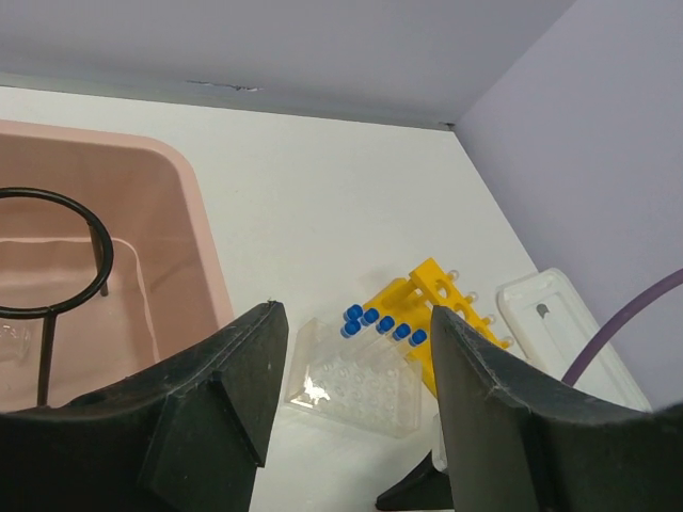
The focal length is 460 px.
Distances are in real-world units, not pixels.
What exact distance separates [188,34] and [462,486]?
22.02 inches

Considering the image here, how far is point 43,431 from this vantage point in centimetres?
4.5

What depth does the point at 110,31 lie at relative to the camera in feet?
1.60

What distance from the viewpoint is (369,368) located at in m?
0.49

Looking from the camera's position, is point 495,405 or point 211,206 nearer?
point 495,405

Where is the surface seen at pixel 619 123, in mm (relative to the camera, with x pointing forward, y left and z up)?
(704, -441, 211)

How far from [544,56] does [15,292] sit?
82.0cm

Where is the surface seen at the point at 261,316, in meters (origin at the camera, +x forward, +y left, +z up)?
(0.126, 0.021, -0.016)

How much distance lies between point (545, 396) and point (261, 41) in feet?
1.94

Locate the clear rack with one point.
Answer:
(355,379)

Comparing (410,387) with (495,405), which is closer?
(495,405)

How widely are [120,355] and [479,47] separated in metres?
0.69

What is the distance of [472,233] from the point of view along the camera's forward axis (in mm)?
742

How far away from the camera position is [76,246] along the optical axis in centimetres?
36.8

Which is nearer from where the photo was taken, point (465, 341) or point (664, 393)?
point (465, 341)

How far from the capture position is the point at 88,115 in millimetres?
477

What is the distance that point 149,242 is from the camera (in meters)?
0.36

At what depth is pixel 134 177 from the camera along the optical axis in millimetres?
327
